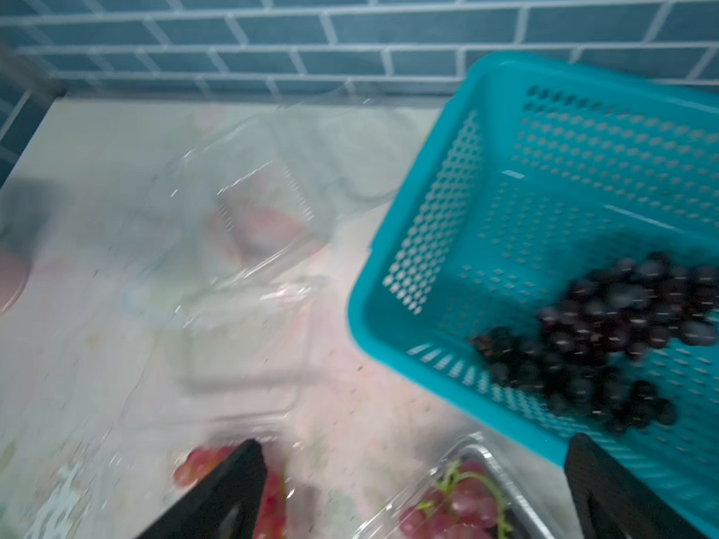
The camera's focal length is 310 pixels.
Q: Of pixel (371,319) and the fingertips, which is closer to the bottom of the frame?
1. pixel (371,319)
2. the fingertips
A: 2.
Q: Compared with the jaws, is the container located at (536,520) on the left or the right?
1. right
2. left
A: 1.
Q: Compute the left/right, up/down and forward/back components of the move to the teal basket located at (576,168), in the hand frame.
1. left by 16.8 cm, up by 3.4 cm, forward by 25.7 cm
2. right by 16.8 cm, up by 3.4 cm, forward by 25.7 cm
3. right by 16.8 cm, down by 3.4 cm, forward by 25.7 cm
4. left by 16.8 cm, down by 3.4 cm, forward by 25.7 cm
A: 2.
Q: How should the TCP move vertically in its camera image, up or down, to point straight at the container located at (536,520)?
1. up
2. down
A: 2.
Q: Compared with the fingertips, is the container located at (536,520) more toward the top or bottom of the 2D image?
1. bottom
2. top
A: 1.
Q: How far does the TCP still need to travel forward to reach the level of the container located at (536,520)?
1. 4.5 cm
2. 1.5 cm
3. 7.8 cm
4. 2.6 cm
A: 3.
